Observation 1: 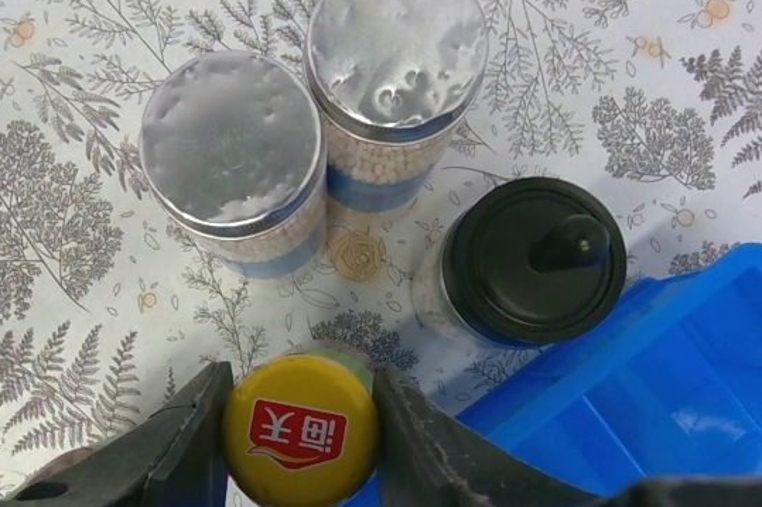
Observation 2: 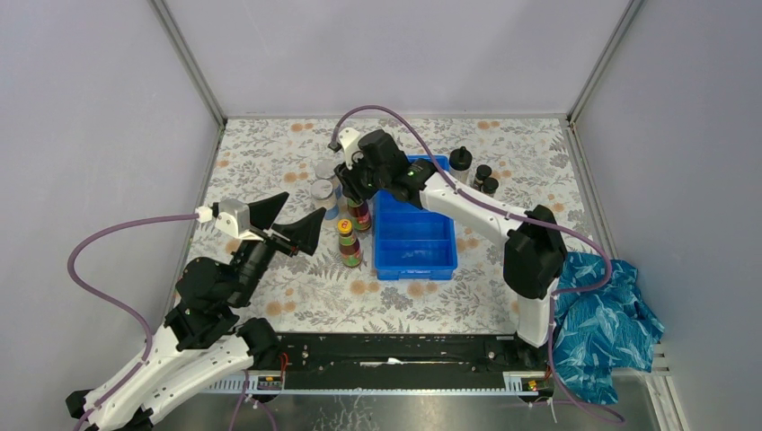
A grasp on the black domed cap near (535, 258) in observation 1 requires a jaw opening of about 6.4 centimeters.
